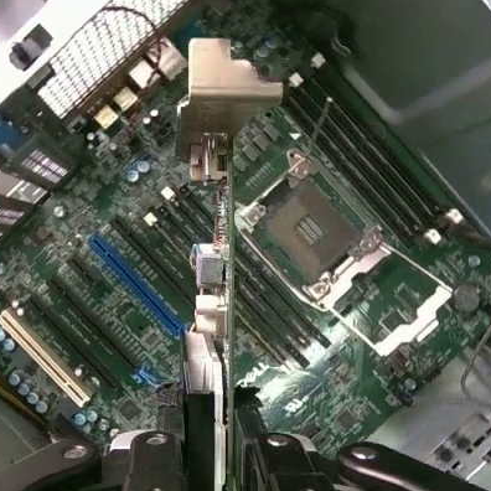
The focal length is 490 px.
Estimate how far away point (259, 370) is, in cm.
34.9
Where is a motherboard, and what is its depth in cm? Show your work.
Location: (358, 298)
Endpoints: (78, 430), (384, 124)
Size in pixels = √((384 - 78)² + (430 - 124)²) = 433 px
Real size ≈ 30.5 cm
Distance from the camera = focal length × real size / size in pixels = 490 × 30.5 / 433 = 34.5 cm
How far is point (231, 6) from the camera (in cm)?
33.5
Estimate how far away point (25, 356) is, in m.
0.34
